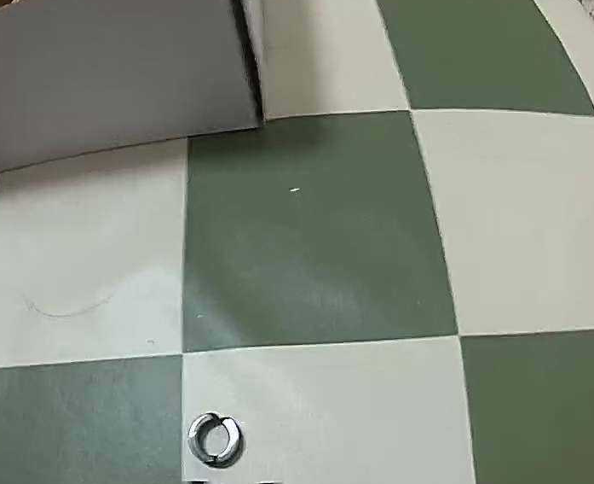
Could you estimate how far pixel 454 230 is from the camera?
6.00 inches

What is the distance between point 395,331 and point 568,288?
0.056m

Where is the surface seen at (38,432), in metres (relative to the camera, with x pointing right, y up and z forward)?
(-0.074, -0.052, 0.130)

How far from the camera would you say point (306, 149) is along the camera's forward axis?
169 millimetres

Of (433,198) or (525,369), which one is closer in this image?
(525,369)

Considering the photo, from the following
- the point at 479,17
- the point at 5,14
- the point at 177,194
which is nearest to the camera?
the point at 5,14

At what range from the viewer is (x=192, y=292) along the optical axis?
0.148m

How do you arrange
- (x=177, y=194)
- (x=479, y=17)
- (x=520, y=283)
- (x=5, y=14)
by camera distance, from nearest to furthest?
(x=5, y=14) < (x=520, y=283) < (x=177, y=194) < (x=479, y=17)

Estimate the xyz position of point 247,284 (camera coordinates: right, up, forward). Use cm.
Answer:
(-1.4, -1.2, 14.8)

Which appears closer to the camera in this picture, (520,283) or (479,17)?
(520,283)

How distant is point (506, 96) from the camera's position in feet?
0.585

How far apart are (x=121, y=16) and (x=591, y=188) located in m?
0.152

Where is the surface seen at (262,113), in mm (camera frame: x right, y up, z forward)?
(-10, 43, 171)

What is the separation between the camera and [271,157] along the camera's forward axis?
169 millimetres

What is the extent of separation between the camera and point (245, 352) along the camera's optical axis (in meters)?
0.138

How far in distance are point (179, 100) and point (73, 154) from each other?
0.047m

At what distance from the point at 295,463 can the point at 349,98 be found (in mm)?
121

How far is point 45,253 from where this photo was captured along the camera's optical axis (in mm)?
159

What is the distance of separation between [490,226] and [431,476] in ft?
0.247

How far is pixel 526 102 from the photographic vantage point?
0.581 ft

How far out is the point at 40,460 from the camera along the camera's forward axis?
127mm
